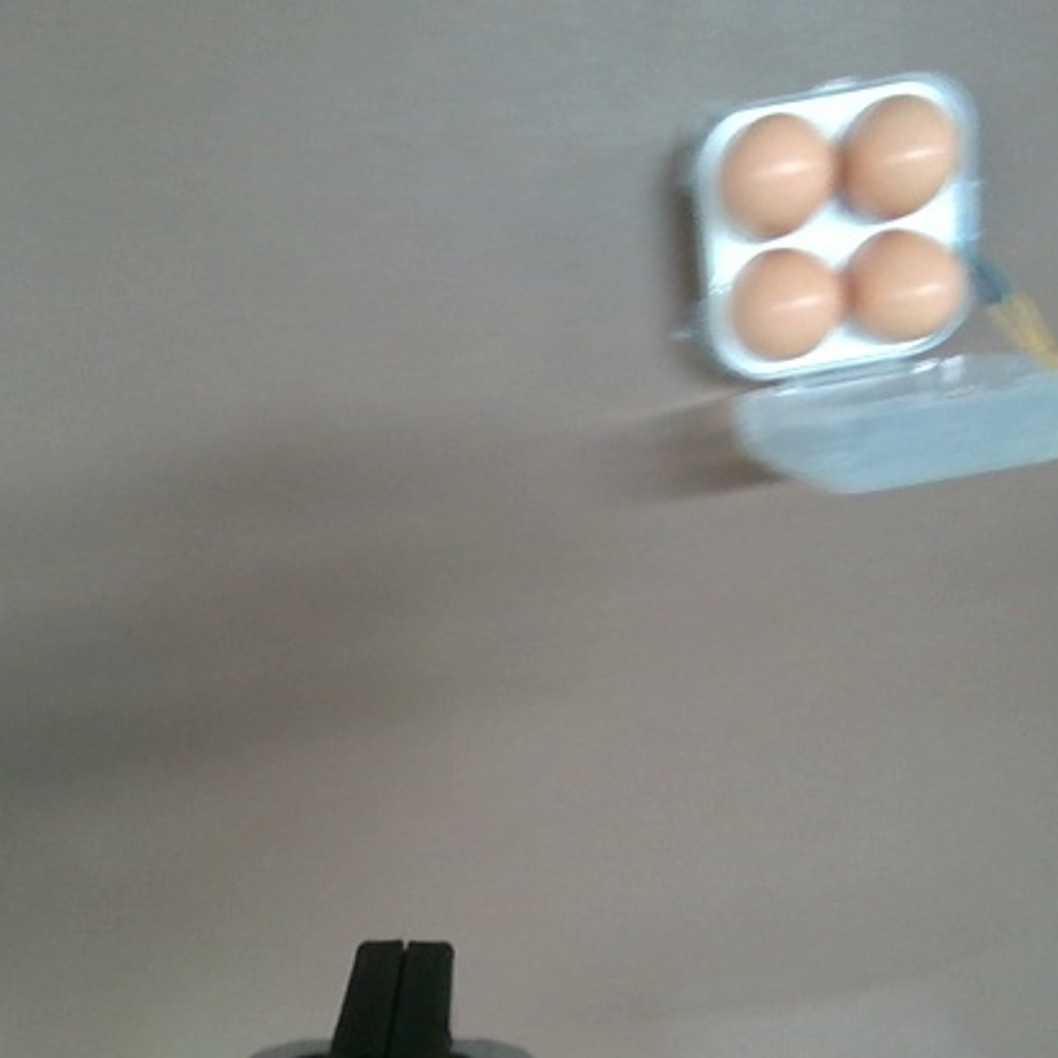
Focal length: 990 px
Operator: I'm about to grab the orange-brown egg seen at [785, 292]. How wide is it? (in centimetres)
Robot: 4.0 centimetres
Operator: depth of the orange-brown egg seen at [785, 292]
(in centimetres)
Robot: 37.0 centimetres
